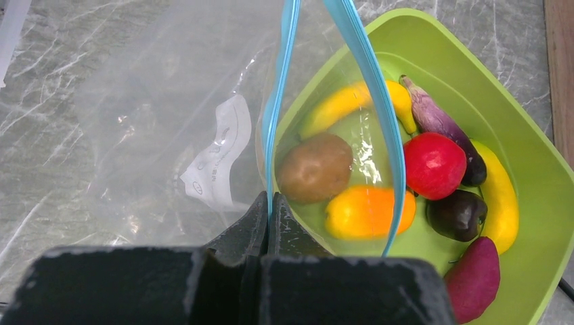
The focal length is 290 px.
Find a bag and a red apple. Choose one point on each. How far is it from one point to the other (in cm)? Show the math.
Bag: at (184, 103), depth: about 32.4 cm
Red apple: at (435, 157), depth: about 31.7 cm
Gap in the image plane: about 28.3 cm
Depth gap = 32.4 - 31.7 = 0.7 cm
Distance = sqrt(gap in the image plane^2 + depth gap^2) = sqrt(28.3^2 + 0.7^2) = 28.3 cm
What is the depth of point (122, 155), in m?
0.30
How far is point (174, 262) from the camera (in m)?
0.03
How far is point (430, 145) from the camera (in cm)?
32.2
